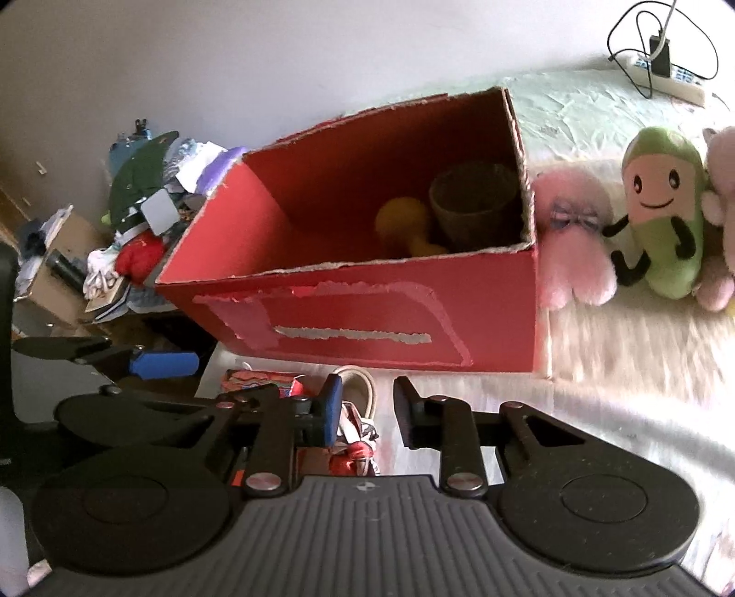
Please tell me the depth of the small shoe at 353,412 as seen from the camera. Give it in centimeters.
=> 21.7 cm
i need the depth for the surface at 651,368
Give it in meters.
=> 0.186 m
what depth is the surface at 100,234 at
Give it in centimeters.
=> 98.0 cm
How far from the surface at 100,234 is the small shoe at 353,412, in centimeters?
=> 128.8 cm
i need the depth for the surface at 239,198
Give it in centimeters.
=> 36.1 cm
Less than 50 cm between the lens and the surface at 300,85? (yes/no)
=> no
